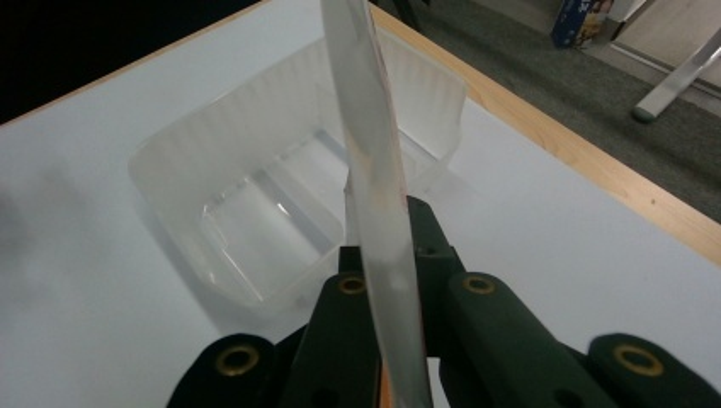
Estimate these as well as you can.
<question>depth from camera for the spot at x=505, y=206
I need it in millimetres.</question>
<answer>~337mm.</answer>
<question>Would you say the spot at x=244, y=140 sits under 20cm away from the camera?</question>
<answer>No.</answer>
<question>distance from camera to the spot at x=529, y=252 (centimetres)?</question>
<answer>~31.6cm.</answer>
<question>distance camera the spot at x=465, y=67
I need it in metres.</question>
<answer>~0.462m.</answer>
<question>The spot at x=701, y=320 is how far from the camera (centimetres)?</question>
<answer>~28.6cm.</answer>
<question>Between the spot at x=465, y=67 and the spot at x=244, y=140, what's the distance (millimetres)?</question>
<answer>~295mm.</answer>
